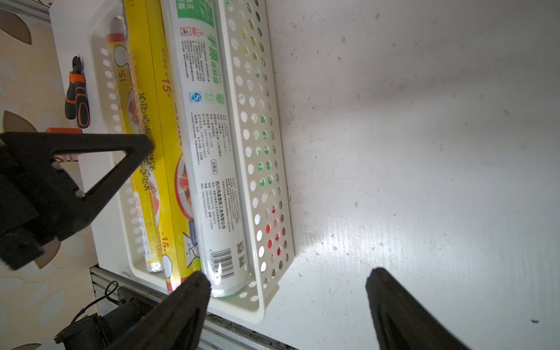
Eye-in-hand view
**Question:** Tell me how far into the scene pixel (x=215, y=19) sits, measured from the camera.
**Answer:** Looking through the camera, pixel (x=215, y=19) is about 18.1 centimetres away.

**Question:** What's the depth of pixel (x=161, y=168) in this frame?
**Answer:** Measured from the camera, pixel (x=161, y=168) is 19.5 centimetres away.

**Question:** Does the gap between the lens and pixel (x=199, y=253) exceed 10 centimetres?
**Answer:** yes

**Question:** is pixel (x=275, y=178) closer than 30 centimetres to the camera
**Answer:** yes

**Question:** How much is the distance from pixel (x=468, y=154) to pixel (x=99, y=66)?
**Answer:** From pixel (x=468, y=154) to pixel (x=99, y=66) it is 45.2 centimetres.

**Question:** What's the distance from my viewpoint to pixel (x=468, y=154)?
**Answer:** Seen from the camera, pixel (x=468, y=154) lies at a depth of 15.8 centimetres.

